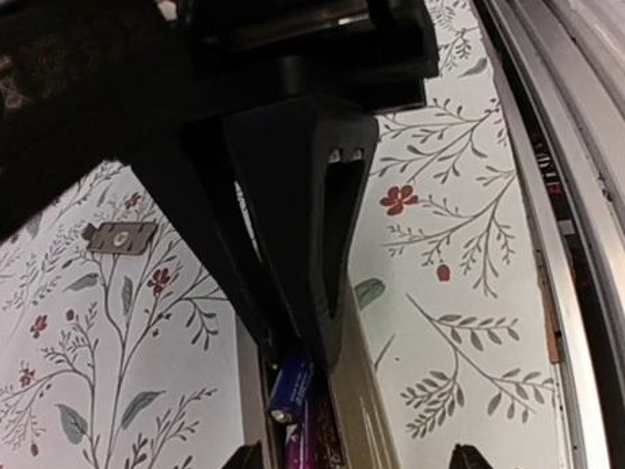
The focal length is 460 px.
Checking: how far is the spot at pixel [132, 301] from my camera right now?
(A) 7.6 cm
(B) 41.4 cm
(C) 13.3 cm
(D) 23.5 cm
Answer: D
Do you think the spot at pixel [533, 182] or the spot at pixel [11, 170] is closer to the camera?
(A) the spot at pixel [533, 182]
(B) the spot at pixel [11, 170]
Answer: B
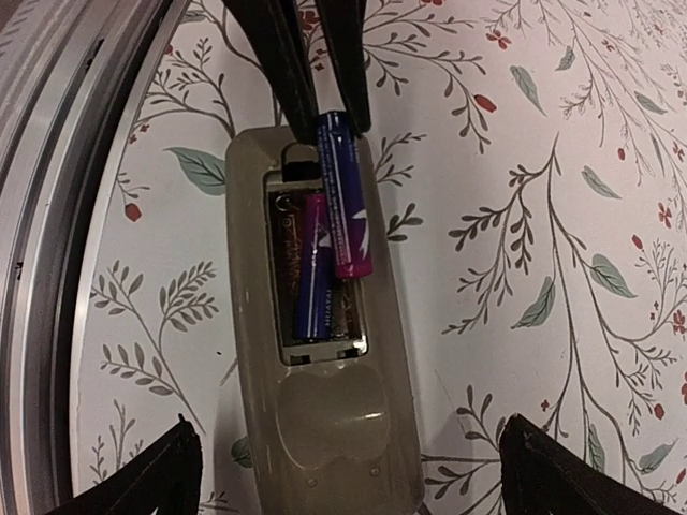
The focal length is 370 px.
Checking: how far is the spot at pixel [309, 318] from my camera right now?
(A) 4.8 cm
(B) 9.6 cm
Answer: B
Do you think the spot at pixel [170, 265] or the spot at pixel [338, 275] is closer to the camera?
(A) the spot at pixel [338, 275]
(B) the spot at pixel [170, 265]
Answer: A
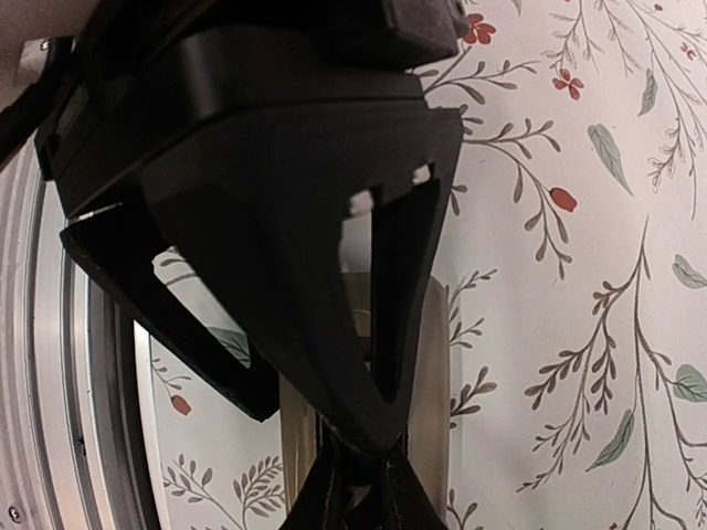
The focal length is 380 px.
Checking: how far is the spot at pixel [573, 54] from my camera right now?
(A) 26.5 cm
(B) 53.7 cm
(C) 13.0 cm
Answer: C
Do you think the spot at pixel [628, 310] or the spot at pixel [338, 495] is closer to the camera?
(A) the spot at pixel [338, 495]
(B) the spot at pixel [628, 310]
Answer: A
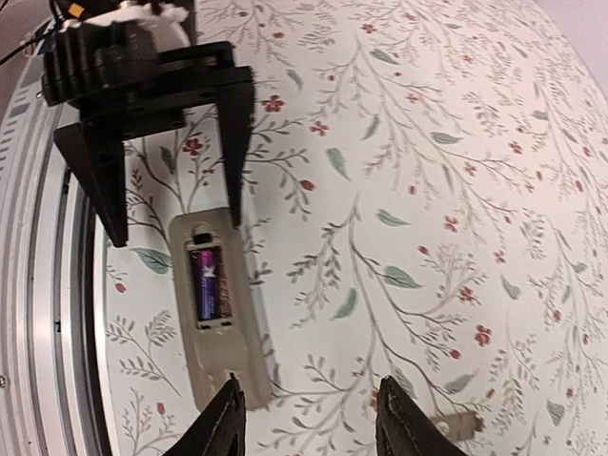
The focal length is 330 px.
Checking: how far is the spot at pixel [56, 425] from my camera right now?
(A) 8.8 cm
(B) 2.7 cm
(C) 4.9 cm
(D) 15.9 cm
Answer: D
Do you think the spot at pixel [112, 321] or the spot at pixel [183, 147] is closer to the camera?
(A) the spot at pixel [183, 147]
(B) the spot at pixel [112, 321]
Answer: B
